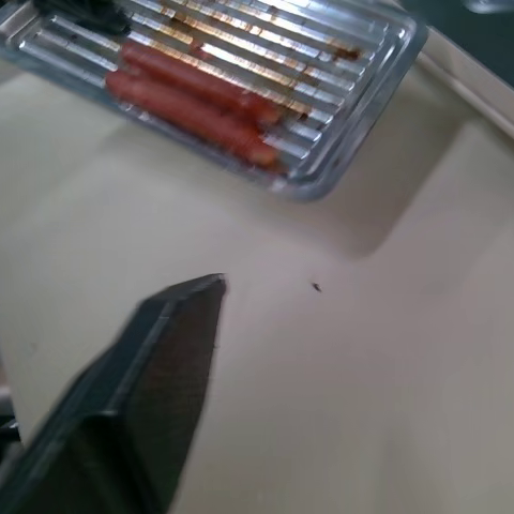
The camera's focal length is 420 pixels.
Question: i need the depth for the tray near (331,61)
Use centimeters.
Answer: 26.8

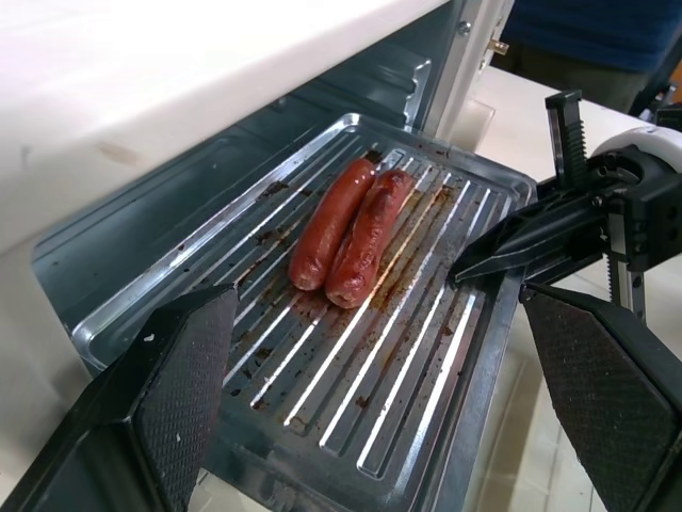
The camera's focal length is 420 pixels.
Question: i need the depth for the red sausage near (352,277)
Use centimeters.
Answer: 18.2

